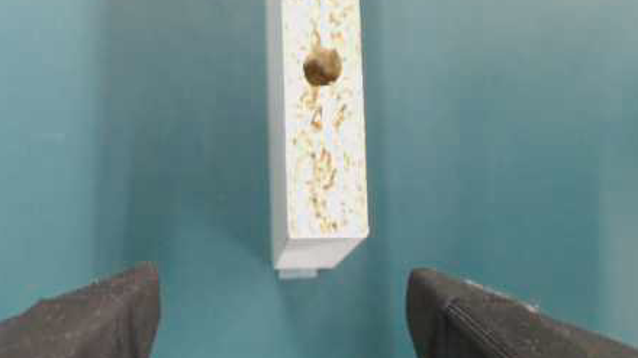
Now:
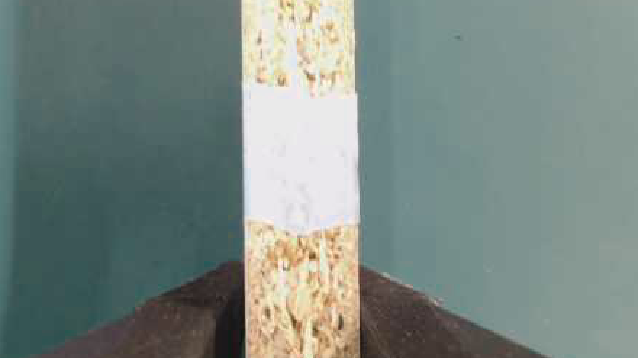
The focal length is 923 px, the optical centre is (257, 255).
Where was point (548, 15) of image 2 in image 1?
out of view
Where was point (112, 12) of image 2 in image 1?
out of view
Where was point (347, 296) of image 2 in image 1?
out of view
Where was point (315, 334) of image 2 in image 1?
out of view
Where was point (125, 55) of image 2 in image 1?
out of view
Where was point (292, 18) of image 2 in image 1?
out of view
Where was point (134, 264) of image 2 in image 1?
[189, 37]
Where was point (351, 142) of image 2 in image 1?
out of view
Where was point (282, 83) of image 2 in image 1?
out of view
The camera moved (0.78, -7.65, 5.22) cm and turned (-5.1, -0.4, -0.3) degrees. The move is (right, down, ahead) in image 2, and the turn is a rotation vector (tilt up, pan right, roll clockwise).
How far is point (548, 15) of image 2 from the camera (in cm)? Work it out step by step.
In image 1: out of view, so can't triangulate
Depth by eye ≈ 17.8 cm
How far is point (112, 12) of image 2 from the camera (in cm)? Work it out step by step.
In image 1: out of view, so can't triangulate
Depth by eye ≈ 17.4 cm
